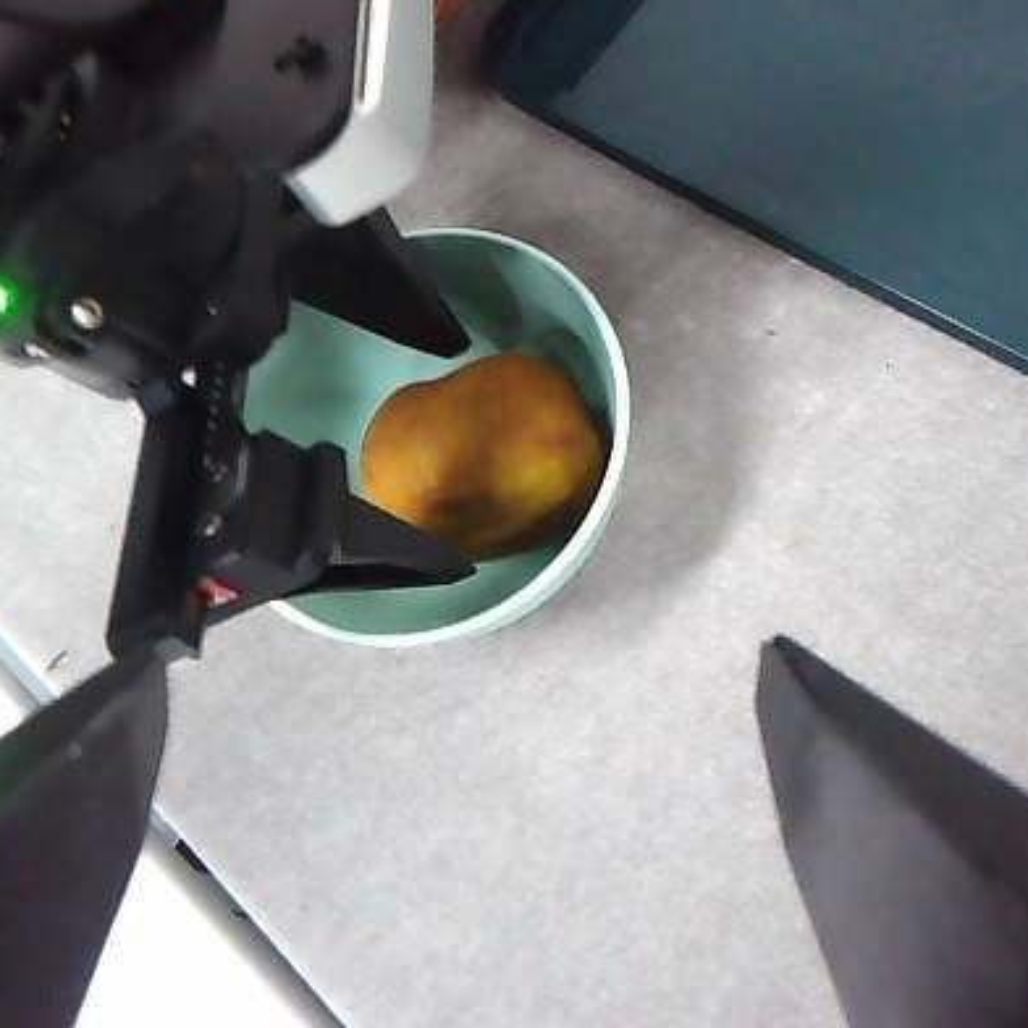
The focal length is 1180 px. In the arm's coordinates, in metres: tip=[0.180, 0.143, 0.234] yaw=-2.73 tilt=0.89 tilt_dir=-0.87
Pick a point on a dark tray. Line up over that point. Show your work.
Dark tray: pixel (963, 85)
Spot straight below the gripper: (730, 874)
Gap right in the image ≈ 0.091 m
Gap up in the image ≈ 0.222 m
Image right, in the arm's axes = (cos(yaw), sin(yaw)) = (cos(-2.73), sin(-2.73)) = (-0.916, -0.400)
Image up, in the arm's axes = (-sin(yaw), cos(yaw)) = (0.400, -0.916)
Move = gap right × image right + gap up × image up = 0.091 × (-0.916, -0.400) + 0.222 × (0.400, -0.916) = (0.005, -0.240) m
New position = tip + move = (0.180, 0.143) + (0.005, -0.240) = (0.185, -0.097) m
Length of the move = √(0.005² + (-0.240)²) = 0.240 m
Lined up before the move (within 0.02 m)? 0.240 ≥ 0.02, so no
